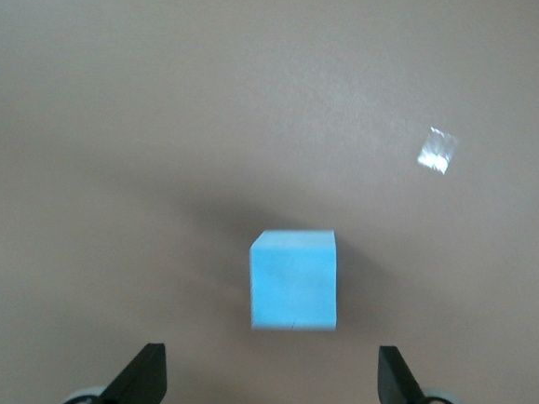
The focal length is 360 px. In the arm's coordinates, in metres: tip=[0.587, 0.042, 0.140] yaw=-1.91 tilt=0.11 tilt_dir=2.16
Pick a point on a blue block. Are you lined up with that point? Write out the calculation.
Blue block: pixel (291, 262)
Spot straight below the gripper: (290, 278)
Gap right in the image ≈ 0.001 m
Gap up in the image ≈ 0.012 m
Image right, in the arm's axes = (cos(yaw), sin(yaw)) = (cos(-1.91), sin(-1.91)) = (-0.333, -0.943)
Image up, in the arm's axes = (-sin(yaw), cos(yaw)) = (0.943, -0.333)
Move = gap right × image right + gap up × image up = 0.001 × (-0.333, -0.943) + 0.012 × (0.943, -0.333) = (0.011, -0.005) m
Target = tip + move = (0.587, 0.042) + (0.011, -0.005) = (0.598, 0.037) m
Length of the move = √(0.011² + (-0.005)²) = 0.012 m
Lined up (within 0.02 m)? 0.012 < 0.02, so yes
